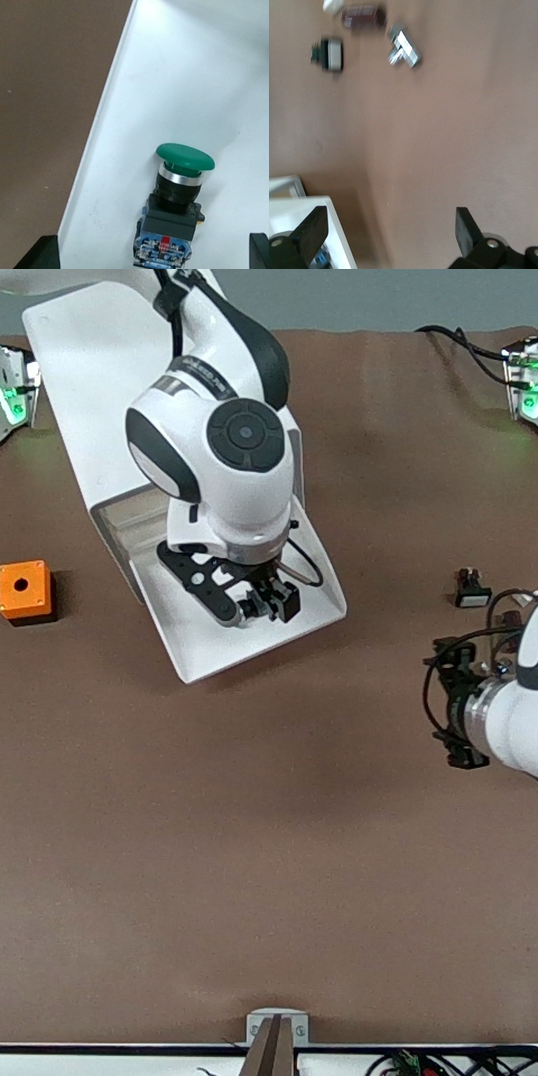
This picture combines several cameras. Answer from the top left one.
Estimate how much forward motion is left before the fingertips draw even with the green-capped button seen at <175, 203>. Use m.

The along-axis distance from the fingertips to the green-capped button seen at <175, 203> works out to 0.040 m.

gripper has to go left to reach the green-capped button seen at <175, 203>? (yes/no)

No

